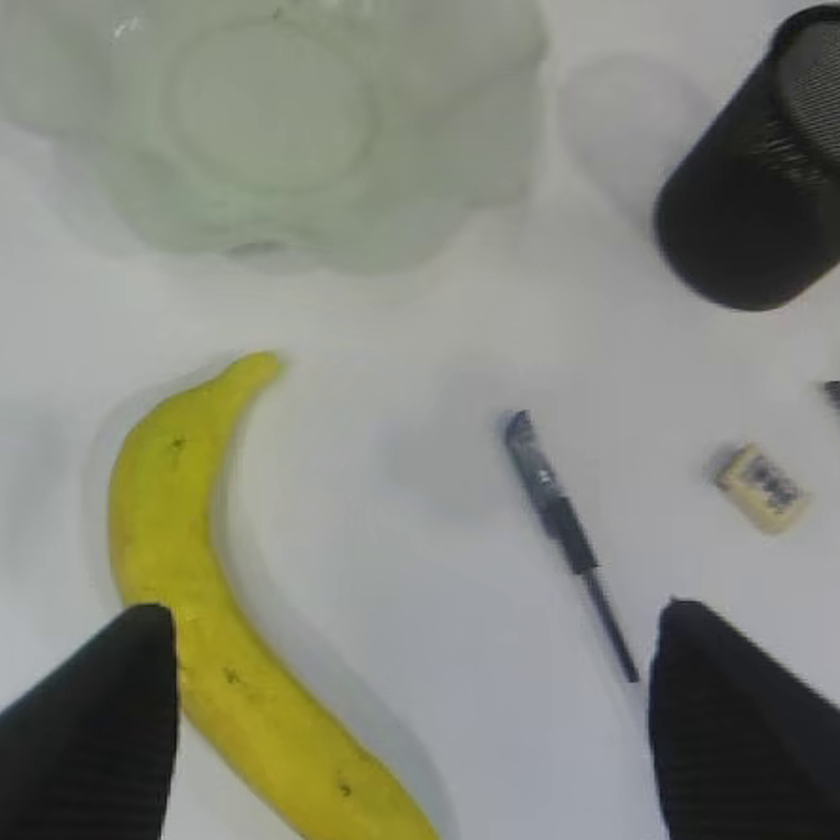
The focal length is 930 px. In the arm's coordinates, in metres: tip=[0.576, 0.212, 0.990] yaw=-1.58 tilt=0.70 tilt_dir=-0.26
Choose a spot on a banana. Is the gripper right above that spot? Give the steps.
Banana: at (256, 683)
Going straight down, the gripper lands at: (288, 708)
Error right in the image ≈ -0.010 m
Error up in the image ≈ 0.008 m
Image right, in the arm's axes = (cos(yaw), sin(yaw)) = (cos(-1.58), sin(-1.58)) = (-0.009, -1.000)
Image up, in the arm's axes = (-sin(yaw), cos(yaw)) = (1.000, -0.009)
Move = error right × image right + error up × image up = -0.010 × (-0.009, -1.000) + 0.008 × (1.000, -0.009) = (0.008, 0.010) m
Goal = tip + move = (0.576, 0.212) + (0.008, 0.010) = (0.584, 0.222) m
Distance to move = √(0.008² + 0.010²) = 0.013 m
Lined up (within 0.02 m)? 0.013 < 0.02, so yes
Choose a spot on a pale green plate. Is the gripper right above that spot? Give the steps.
Pale green plate: at (264, 124)
Going straight down, the gripper lands at: (288, 708)
Error right in the image ≈ -0.016 m
Error up in the image ≈ 0.243 m
Image right, in the arm's axes = (cos(yaw), sin(yaw)) = (cos(-1.58), sin(-1.58)) = (-0.009, -1.000)
Image up, in the arm's axes = (-sin(yaw), cos(yaw)) = (1.000, -0.009)
Move = error right × image right + error up × image up = -0.016 × (-0.009, -1.000) + 0.243 × (1.000, -0.009) = (0.243, 0.014) m
Goal = tip + move = (0.576, 0.212) + (0.243, 0.014) = (0.819, 0.226) m
Distance to move = √(0.243² + 0.014²) = 0.243 m
Lined up (within 0.02 m)? 0.243 ≥ 0.02, so no
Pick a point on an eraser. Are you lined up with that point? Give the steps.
Eraser: at (763, 490)
Going straight down, the gripper lands at: (288, 708)
Error right in the image ≈ 0.194 m
Error up in the image ≈ 0.088 m
Image right, in the arm's axes = (cos(yaw), sin(yaw)) = (cos(-1.58), sin(-1.58)) = (-0.009, -1.000)
Image up, in the arm's axes = (-sin(yaw), cos(yaw)) = (1.000, -0.009)
Move = error right × image right + error up × image up = 0.194 × (-0.009, -1.000) + 0.088 × (1.000, -0.009) = (0.086, -0.195) m
Goal = tip + move = (0.576, 0.212) + (0.086, -0.195) = (0.662, 0.017) m
Distance to move = √(0.086² + (-0.195)²) = 0.213 m
Lined up (within 0.02 m)? 0.213 ≥ 0.02, so no
